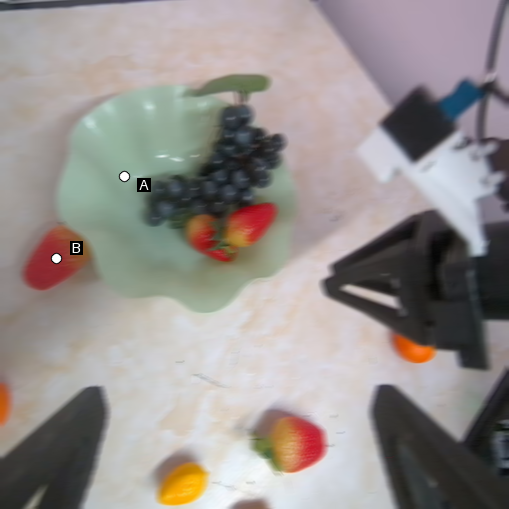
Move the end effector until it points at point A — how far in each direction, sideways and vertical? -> 117 millimetres to the left and 8 millimetres up
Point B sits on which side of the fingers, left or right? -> left
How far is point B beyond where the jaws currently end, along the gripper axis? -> about 158 millimetres
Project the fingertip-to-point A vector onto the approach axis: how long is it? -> about 246 millimetres
